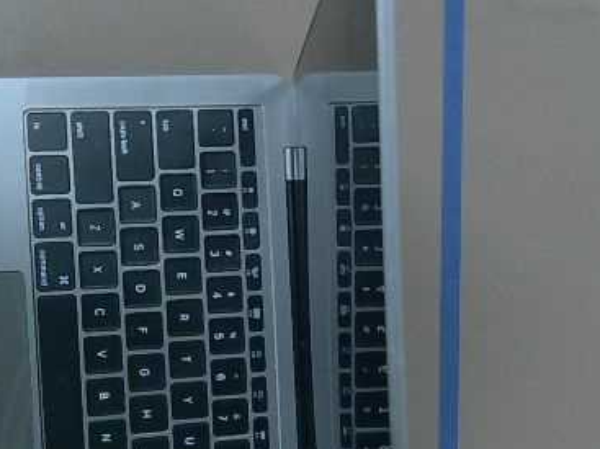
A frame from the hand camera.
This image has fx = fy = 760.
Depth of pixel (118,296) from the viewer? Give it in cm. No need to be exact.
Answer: 33 centimeters
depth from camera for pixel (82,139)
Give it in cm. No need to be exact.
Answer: 33 centimeters
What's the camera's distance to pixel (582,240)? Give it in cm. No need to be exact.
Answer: 39 centimeters
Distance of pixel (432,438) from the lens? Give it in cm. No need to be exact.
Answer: 37 centimeters
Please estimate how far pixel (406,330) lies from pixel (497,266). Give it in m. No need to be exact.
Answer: 0.06 meters
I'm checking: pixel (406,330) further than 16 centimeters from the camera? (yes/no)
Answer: yes
